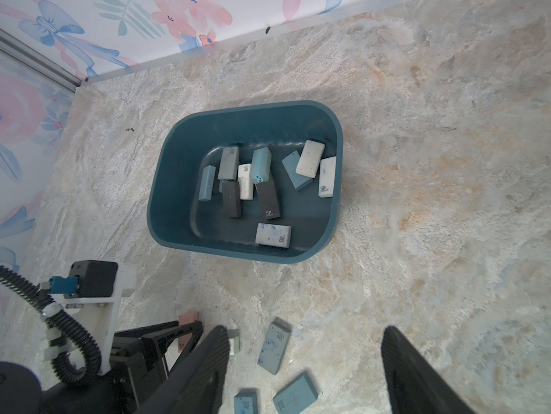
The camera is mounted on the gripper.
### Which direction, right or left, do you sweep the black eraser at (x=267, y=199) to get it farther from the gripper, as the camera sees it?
Left

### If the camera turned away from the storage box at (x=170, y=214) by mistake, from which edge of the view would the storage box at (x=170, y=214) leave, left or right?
Left

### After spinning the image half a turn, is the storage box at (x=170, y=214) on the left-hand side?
No

